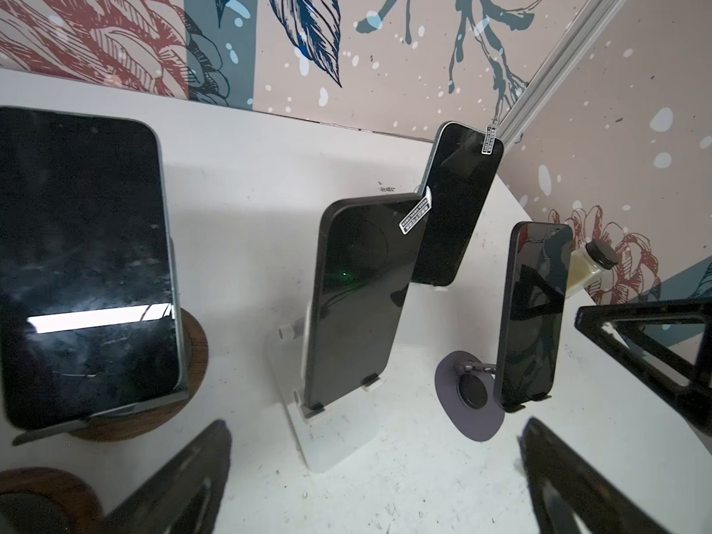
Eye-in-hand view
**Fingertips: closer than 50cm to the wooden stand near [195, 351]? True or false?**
true

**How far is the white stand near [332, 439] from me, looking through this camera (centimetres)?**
I'd estimate 23.9cm.

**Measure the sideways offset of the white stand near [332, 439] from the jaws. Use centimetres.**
Around 3.1cm left.

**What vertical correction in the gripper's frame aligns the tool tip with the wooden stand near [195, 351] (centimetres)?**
Move 7.6cm down.

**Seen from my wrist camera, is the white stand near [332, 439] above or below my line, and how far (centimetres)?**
I'd say 13.8cm down.

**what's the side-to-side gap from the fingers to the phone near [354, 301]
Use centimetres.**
Maybe 1.0cm left.

